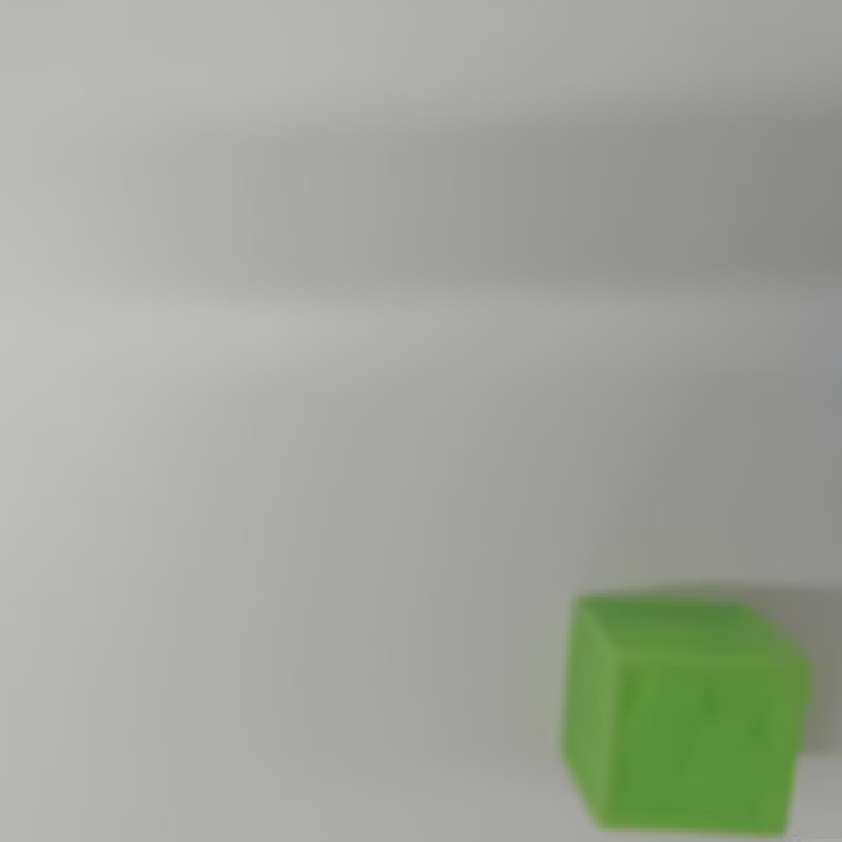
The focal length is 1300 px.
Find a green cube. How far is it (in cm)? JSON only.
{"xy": [689, 691], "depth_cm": 36.7}
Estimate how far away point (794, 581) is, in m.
0.41
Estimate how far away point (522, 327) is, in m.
0.40
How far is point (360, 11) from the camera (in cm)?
37.8
